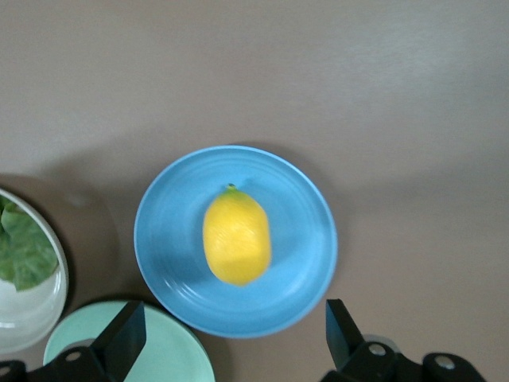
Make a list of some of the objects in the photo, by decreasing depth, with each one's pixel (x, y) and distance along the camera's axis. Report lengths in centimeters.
white bowl: [26, 317]; 35.6 cm
light green plate: [171, 352]; 34.8 cm
green lettuce leaf: [28, 258]; 34.2 cm
blue plate: [168, 239]; 31.6 cm
yellow lemon: [237, 247]; 25.5 cm

